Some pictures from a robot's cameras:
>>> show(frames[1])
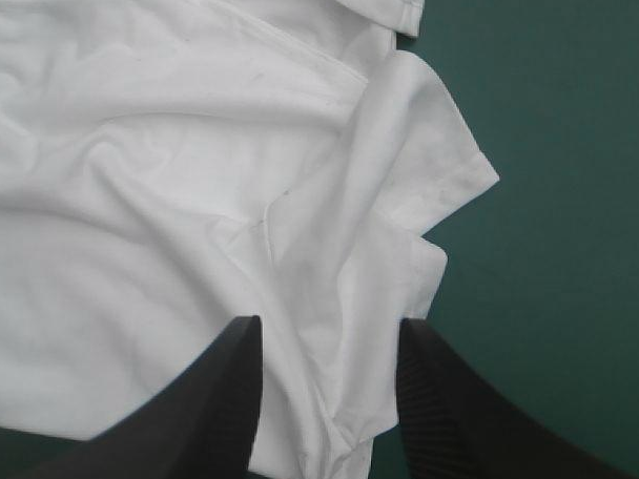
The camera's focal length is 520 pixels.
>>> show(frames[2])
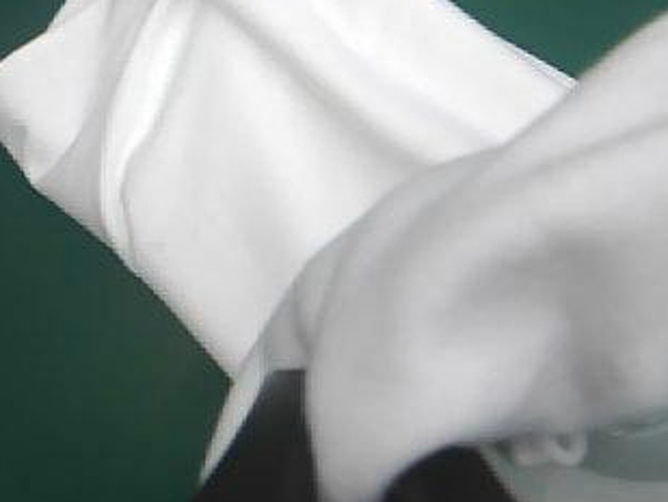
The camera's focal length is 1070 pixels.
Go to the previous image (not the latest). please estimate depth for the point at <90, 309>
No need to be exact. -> about 313 mm
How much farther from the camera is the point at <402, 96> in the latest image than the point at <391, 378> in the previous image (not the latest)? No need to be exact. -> 54 mm
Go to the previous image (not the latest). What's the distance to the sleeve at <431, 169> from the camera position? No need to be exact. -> about 291 mm
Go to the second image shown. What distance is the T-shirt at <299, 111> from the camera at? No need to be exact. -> about 339 mm
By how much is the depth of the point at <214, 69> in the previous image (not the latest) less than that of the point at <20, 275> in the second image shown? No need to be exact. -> 89 mm
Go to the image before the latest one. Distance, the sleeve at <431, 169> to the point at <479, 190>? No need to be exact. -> about 29 mm
